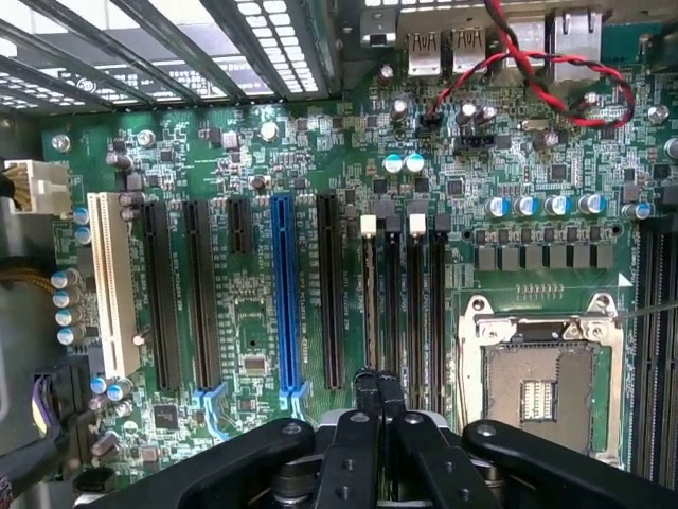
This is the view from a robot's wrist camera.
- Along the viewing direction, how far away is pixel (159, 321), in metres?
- roughly 0.195 metres
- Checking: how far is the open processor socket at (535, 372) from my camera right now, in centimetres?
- roughly 19.2 centimetres
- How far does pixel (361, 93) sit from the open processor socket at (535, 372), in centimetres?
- roughly 15.0 centimetres
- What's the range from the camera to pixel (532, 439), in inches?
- roughly 3.8 inches
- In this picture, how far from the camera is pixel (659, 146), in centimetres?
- roughly 18.1 centimetres
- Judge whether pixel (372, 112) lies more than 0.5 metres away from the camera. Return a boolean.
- false
